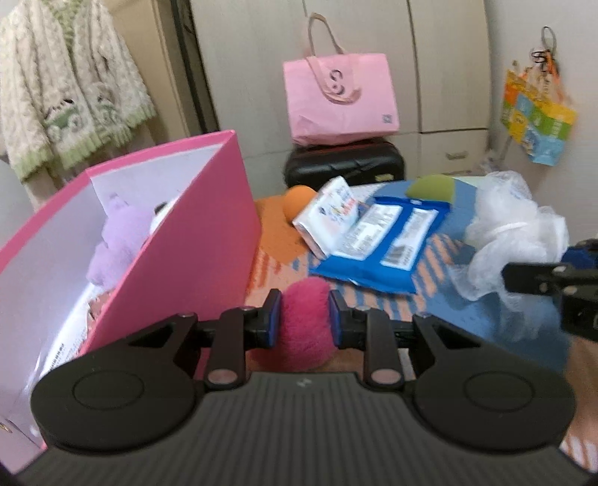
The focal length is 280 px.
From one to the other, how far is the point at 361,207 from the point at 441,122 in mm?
877

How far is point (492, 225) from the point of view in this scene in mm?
145

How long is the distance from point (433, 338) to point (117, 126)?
1019 mm

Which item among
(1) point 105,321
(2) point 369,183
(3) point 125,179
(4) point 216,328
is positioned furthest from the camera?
(2) point 369,183

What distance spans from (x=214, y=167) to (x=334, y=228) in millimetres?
117

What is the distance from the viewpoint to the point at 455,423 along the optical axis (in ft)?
0.126

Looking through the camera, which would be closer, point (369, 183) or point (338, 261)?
point (338, 261)

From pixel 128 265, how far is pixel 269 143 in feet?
2.553

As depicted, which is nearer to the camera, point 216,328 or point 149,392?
point 149,392

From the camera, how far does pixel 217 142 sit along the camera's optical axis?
0.243 m

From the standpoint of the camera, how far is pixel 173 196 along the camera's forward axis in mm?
277

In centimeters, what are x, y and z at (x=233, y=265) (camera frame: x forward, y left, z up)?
(20.2, 5.1, -2.6)

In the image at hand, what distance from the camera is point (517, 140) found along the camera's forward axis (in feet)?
2.140

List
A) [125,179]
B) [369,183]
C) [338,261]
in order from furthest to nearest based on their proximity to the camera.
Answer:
[369,183] > [125,179] > [338,261]

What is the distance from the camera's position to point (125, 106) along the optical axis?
747mm

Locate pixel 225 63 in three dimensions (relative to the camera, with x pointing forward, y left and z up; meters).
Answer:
(0.764, 0.250, 0.542)

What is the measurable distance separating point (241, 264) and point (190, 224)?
87 mm

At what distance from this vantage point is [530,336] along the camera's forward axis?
136mm

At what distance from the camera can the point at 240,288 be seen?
0.213 m

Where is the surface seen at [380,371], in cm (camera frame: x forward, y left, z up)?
(6.1, -1.9, -3.5)

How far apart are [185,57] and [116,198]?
1.620ft

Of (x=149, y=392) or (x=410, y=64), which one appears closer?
(x=149, y=392)

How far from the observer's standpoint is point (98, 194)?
0.276 metres
